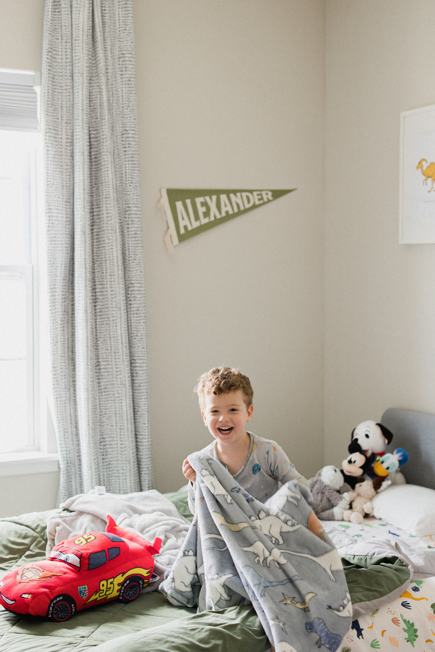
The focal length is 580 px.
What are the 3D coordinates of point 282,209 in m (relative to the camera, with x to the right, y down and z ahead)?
(0.35, -0.63, 3.15)

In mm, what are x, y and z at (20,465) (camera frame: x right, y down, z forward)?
(-869, 614, 2545)

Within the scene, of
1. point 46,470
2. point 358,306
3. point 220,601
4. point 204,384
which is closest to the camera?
point 220,601

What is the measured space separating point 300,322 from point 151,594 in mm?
1910

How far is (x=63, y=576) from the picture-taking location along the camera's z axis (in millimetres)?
1451

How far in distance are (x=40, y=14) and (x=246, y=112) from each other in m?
1.08

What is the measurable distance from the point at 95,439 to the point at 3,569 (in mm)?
833

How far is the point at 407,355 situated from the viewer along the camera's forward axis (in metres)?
2.77

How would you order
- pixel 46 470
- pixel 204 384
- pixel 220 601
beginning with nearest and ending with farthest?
1. pixel 220 601
2. pixel 204 384
3. pixel 46 470

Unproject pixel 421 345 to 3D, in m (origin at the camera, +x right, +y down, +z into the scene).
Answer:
(0.95, 0.09, 2.69)

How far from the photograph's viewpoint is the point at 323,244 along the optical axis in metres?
3.29

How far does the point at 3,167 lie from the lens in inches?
106

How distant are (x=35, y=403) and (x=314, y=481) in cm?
134

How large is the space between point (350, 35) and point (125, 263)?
68.3 inches

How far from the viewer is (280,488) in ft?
5.23

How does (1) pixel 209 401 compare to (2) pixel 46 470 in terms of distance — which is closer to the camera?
(1) pixel 209 401

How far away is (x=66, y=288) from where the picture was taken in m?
2.54

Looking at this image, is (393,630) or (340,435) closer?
(393,630)

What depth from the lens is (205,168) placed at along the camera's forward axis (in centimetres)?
291

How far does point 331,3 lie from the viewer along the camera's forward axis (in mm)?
3170

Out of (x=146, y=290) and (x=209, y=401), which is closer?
(x=209, y=401)

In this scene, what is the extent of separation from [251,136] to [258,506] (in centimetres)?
211

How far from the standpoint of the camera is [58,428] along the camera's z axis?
251 centimetres
